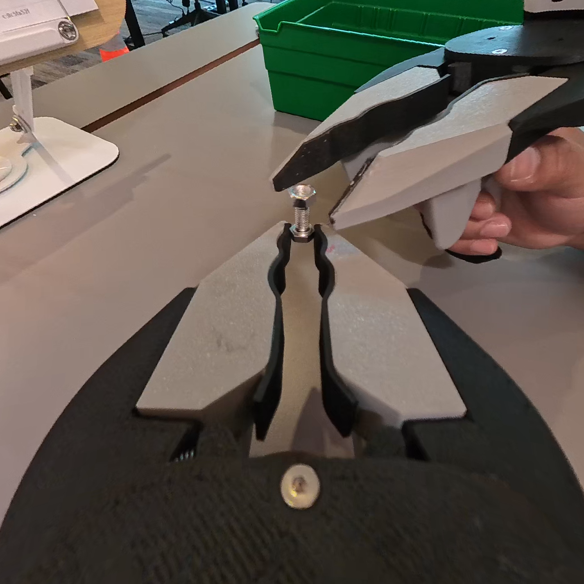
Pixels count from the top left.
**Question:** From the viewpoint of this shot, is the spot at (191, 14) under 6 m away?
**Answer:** Yes

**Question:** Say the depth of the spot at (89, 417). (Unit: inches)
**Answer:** Approx. 3 in

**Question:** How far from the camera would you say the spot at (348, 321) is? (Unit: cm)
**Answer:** Approx. 9 cm

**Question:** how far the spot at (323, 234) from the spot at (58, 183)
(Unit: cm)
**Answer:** Approx. 33 cm

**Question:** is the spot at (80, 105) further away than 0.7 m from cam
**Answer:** No

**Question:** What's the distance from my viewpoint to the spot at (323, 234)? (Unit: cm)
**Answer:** Approx. 12 cm

